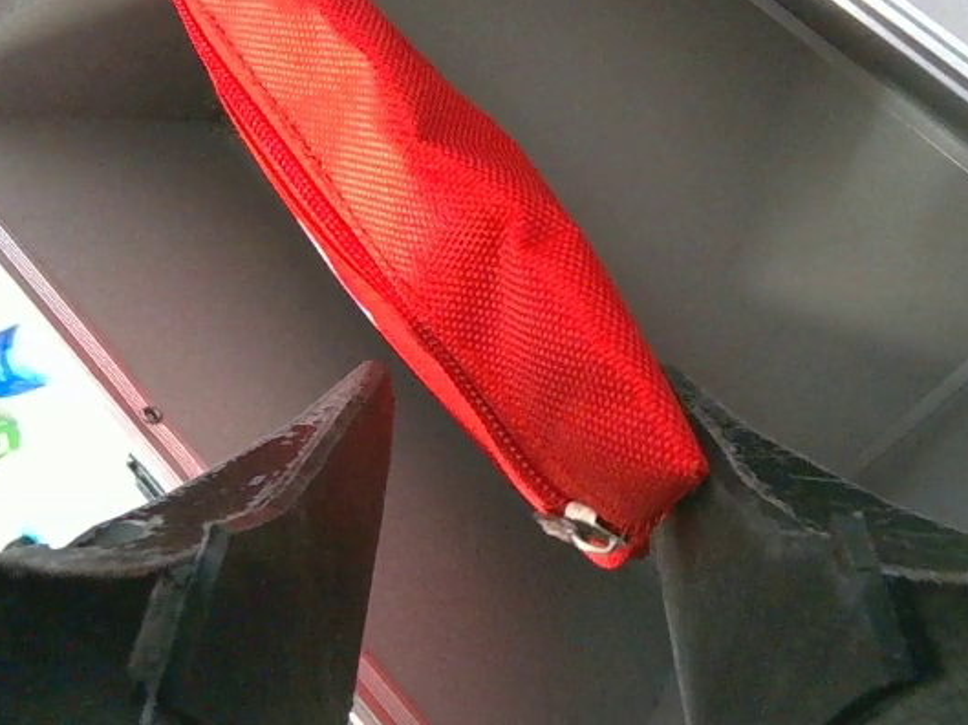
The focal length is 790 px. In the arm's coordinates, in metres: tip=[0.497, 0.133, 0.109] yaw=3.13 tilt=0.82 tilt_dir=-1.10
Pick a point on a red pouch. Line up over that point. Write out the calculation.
Red pouch: at (441, 229)
Where the gripper would land: (660, 292)
Gap right in the picture: about 0.009 m (as if seen from straight overhead; perspective puts the point's pixel left of the landing spot)
Gap up in the picture: about 0.032 m
Picture right, in the arm's axes = (cos(yaw), sin(yaw)) = (cos(3.13), sin(3.13)) = (-1.000, 0.012)
Picture up, in the arm's axes = (-sin(yaw), cos(yaw)) = (-0.012, -1.000)
Move = gap right * picture right + gap up * picture up = 0.009 * (-1.000, 0.012) + 0.032 * (-0.012, -1.000) = (-0.009, -0.032) m
Goal = tip + move = (0.497, 0.133) + (-0.009, -0.032) = (0.488, 0.101) m
Length of the move = sqrt((-0.009)^2 + (-0.032)^2) = 0.033 m
Lined up to begin with (within 0.02 m)? 0.033 >= 0.02, so no
